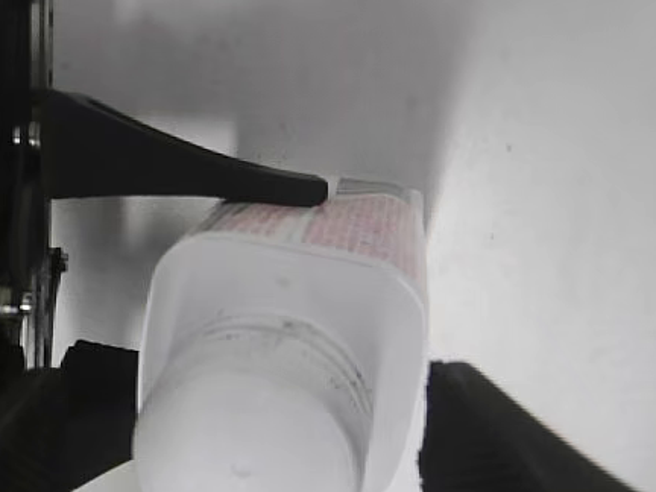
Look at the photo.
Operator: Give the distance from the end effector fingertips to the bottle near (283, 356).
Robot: 0.012 meters
